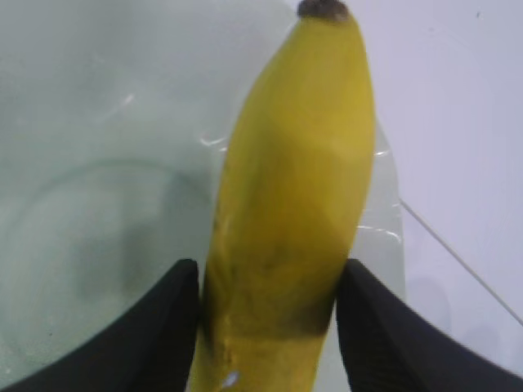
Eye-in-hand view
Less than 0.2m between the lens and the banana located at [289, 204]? Yes
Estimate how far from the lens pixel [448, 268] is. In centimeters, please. 30.1
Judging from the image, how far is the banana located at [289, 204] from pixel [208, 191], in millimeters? 88
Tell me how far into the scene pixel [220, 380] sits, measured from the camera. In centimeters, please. 10.7
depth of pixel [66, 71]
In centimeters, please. 13.7
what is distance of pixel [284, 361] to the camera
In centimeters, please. 10.6
